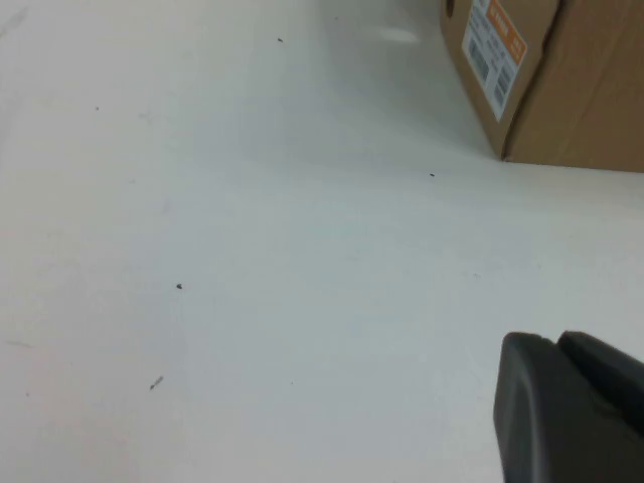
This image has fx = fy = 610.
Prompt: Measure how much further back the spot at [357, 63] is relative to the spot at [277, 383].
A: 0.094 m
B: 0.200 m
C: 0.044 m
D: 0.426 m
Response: B: 0.200 m

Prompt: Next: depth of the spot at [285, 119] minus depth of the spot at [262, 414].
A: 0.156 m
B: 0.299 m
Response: A: 0.156 m

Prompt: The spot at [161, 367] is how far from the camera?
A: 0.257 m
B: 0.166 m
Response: A: 0.257 m

